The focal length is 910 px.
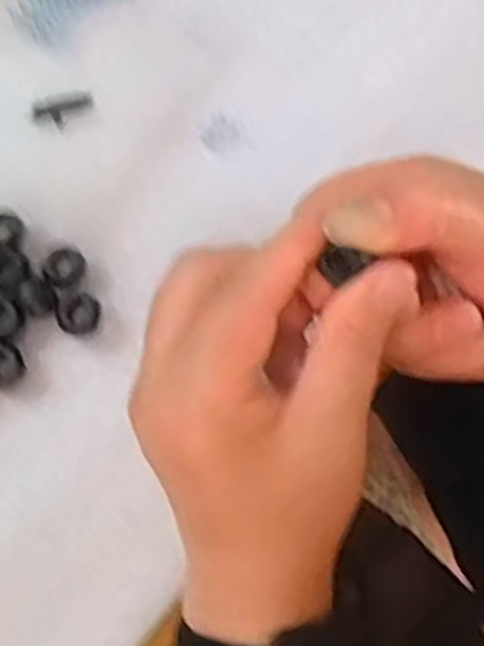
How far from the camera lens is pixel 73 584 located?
13.73 inches

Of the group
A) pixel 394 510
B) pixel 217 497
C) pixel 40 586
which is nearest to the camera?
pixel 217 497

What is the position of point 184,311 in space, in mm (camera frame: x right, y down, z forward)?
(-19, -4, 293)

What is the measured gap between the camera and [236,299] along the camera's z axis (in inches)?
11.44

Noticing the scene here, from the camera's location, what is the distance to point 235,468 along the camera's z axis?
285 mm

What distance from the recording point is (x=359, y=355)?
29.0 centimetres

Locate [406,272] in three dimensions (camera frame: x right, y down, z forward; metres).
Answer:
(0.052, -0.016, 0.290)

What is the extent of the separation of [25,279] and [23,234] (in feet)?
0.067

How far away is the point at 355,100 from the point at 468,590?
0.917 ft

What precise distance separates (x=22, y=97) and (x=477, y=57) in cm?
20.0

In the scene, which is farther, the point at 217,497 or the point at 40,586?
the point at 40,586

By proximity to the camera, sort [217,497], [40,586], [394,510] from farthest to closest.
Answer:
[394,510] > [40,586] > [217,497]

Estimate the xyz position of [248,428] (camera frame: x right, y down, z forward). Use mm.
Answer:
(2, 32, 282)

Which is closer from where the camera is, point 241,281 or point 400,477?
point 241,281

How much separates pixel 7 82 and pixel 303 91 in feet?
0.425

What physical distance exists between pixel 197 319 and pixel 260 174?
10.9 cm

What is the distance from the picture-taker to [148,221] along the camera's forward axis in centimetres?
37.8

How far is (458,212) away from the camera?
0.290m

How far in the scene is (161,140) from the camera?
385mm

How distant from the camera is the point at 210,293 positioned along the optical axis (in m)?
0.294

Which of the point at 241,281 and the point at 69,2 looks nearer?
the point at 241,281

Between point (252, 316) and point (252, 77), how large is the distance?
0.489 feet

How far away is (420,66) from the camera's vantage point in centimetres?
39.9
